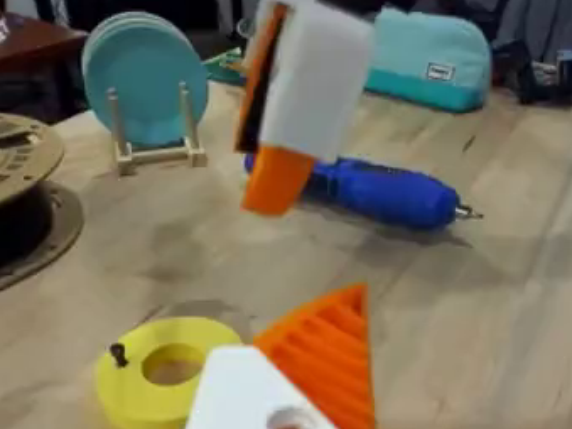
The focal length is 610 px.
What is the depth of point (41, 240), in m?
0.492
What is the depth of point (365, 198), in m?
0.527
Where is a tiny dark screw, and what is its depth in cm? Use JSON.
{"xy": [117, 357], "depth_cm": 36.4}
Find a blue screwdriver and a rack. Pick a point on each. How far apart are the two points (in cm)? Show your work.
Blue screwdriver: at (375, 191), depth ≈ 52.2 cm
Rack: at (125, 161), depth ≈ 59.6 cm
Offset across the image ≈ 24.5 cm
Depth offset = 59.6 − 52.2 = 7.4 cm
Distance = √(offset across the image² + depth offset²) = √(24.5² + 7.4²) = 25.6 cm
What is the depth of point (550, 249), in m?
0.520
